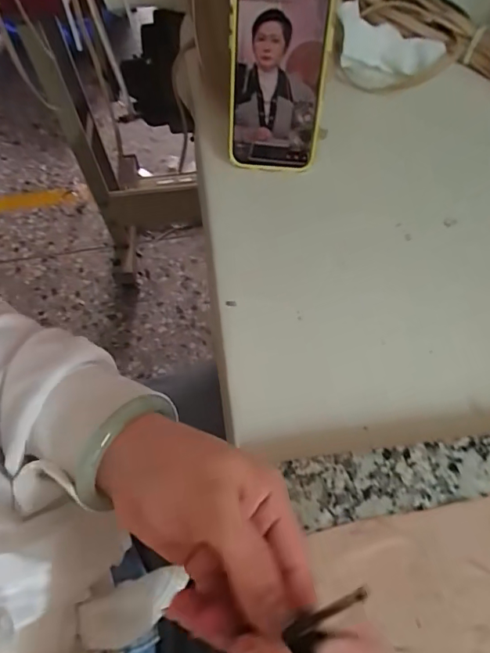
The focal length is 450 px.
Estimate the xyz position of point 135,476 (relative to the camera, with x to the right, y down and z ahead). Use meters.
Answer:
(-0.053, 0.073, 0.222)

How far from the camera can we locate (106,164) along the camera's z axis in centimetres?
107.1

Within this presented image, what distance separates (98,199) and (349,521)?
1020mm

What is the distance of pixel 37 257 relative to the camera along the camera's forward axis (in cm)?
131.0

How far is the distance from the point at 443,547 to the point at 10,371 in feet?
0.925

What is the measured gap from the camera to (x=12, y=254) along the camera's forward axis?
134.5 cm

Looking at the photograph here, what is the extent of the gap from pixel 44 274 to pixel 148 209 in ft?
1.431

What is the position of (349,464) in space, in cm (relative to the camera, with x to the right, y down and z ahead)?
(6.6, 8.7, 28.4)

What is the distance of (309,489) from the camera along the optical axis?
0.916 ft

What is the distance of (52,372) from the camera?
0.281 m

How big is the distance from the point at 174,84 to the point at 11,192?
1.134 meters

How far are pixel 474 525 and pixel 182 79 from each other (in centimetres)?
56.8

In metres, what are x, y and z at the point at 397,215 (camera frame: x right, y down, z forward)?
(0.137, -0.100, 0.398)

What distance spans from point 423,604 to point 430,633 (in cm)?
1.3

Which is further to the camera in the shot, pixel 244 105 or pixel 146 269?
pixel 146 269

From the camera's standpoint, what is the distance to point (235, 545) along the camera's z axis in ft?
0.633

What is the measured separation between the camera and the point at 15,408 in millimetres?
271

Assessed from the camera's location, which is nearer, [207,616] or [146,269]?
[207,616]

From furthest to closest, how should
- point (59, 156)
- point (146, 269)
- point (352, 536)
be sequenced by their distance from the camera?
point (59, 156) → point (146, 269) → point (352, 536)

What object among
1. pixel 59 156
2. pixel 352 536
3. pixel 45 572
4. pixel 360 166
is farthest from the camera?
pixel 59 156

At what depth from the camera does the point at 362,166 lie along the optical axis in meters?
0.426

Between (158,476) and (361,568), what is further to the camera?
(361,568)

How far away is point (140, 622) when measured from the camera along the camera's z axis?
28.2 cm
